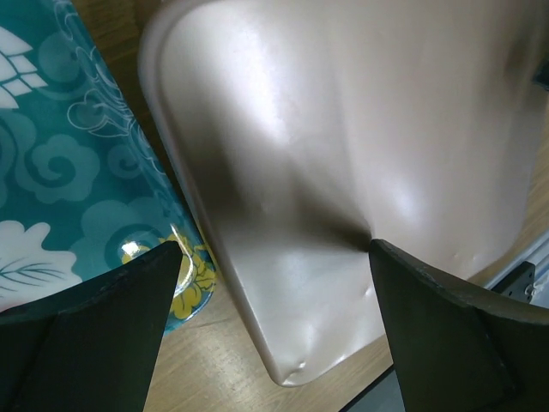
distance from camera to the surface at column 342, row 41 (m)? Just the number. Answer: 0.110
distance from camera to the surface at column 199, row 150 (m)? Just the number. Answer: 0.105
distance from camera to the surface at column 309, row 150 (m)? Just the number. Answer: 0.118
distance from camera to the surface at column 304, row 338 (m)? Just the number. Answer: 0.151
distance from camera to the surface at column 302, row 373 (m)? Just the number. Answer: 0.159
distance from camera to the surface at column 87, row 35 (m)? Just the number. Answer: 0.120
